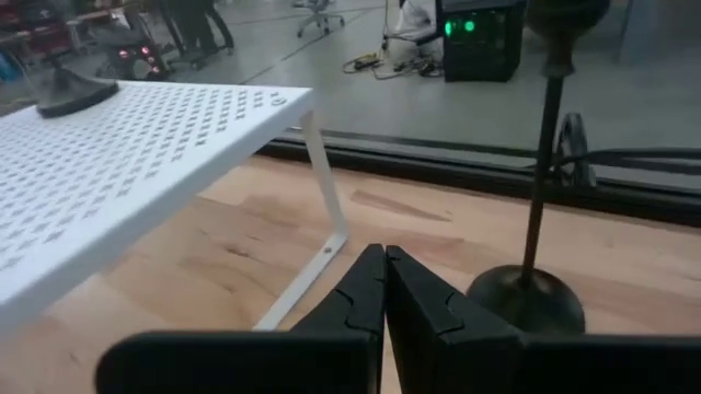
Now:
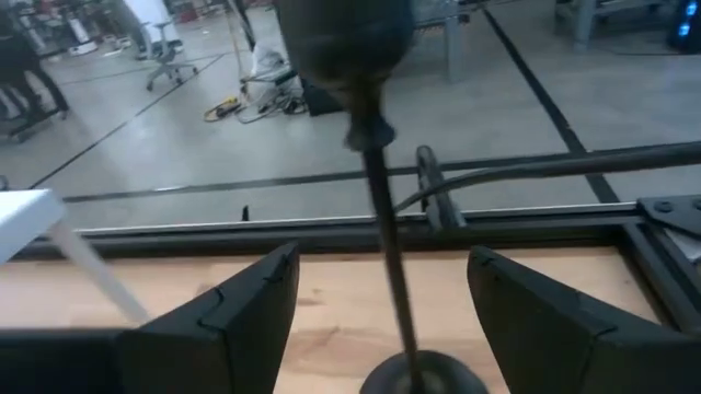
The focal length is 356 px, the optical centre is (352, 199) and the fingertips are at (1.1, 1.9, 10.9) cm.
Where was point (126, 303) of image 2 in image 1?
[329, 194]
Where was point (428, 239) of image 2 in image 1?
[553, 191]
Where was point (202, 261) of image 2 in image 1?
[356, 174]
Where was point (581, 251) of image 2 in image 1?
out of view
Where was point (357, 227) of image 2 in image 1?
[492, 170]
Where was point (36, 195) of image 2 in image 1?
[305, 90]
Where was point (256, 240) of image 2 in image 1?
[408, 165]
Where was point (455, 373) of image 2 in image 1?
[560, 286]
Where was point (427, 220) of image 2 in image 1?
[559, 175]
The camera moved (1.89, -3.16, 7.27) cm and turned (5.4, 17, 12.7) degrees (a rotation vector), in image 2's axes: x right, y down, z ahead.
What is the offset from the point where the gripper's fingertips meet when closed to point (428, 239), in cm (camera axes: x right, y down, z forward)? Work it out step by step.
Same point in image 1: (553, 191)
Lens distortion: small
Without the rotation = (553, 191) rotated by (-5.4, -17, -12.7) degrees = (429, 195)
Parallax in y = 195 - 239 = -44 px
Pixels from centre = 195 - 199 = -4 px
Depth = (focal length * move down - pixels from centre * move ahead) / parallax = (356 * (-3.16) - (-4) * 7.27) / (-44) = (-1124.96 - (-29.08)) / (-44) = -1095.88 / (-44) = 24.9 cm
Right of the camera = (x - centre x) * depth / focal length = (428 - 352) * 24.9 / 356 = 5.3 cm
Down from the camera = (y - centre y) * depth / focal length = (239 - 199) * 24.9 / 356 = 2.8 cm
From the fingertips = (right, down, depth) - fingertips = (5.3, 2.8, 24.9) - (1.1, 1.9, 10.9) = (4.2, 0.9, 14.0) cm
Is that point where the fingertips would close? no
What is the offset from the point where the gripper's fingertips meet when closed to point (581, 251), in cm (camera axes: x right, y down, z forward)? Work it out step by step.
Same point in image 1: out of view, so can't triangulate
Estimated depth ~ 21.8 cm
Right of the camera ~ 14.2 cm
Down from the camera ~ 3.2 cm
From the fingertips = (right, down, depth) - fingertips = (14.2, 3.2, 21.8) - (1.1, 1.9, 10.9) = (13.1, 1.3, 10.9) cm
Is that point where the fingertips would close? no
